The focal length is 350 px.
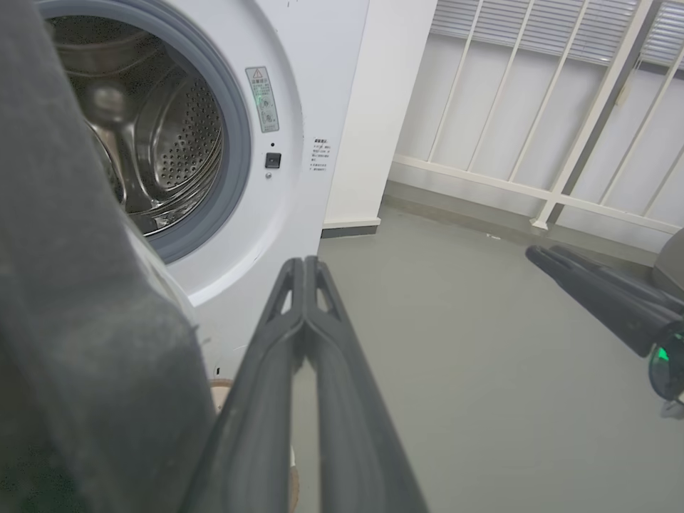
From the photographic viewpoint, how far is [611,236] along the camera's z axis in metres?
1.71

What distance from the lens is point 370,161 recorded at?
4.286ft

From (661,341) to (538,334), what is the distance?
3.470ft

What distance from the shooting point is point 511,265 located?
1.55 meters

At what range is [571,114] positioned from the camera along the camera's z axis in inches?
61.15

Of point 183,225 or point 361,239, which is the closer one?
point 183,225

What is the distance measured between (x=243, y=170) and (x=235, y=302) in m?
0.22

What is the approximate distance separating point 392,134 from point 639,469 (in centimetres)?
113.2

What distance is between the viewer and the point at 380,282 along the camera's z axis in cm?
119.3

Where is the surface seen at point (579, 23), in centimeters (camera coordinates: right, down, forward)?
(92.1, -90.2, 135.7)

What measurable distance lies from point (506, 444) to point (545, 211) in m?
1.33

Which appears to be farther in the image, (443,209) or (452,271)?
(443,209)

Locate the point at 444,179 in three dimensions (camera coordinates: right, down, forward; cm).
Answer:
(52.5, -39.7, 183.6)

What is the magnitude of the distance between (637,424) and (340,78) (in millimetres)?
1057

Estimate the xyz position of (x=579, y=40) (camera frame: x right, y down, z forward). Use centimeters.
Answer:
(94.2, -85.8, 139.6)

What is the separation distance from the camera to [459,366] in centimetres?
92.7

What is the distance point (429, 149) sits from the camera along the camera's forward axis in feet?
5.92

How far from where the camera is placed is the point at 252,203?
1.663 feet

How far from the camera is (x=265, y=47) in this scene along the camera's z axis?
1.326ft

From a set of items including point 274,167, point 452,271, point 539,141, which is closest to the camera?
point 274,167

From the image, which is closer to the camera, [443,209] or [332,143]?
[332,143]

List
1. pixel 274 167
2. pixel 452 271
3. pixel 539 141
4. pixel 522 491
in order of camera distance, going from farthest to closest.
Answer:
pixel 539 141
pixel 452 271
pixel 522 491
pixel 274 167

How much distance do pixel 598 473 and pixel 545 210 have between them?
1.30 metres
